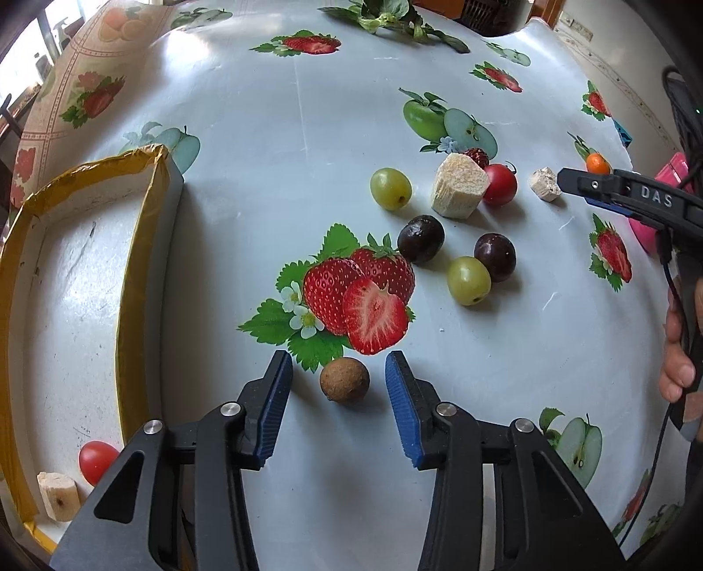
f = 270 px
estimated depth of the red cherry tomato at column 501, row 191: 5.9 in
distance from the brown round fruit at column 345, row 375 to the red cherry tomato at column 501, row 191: 6.1 in
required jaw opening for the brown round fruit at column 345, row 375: 0.8 in
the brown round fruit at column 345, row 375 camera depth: 4.2 in
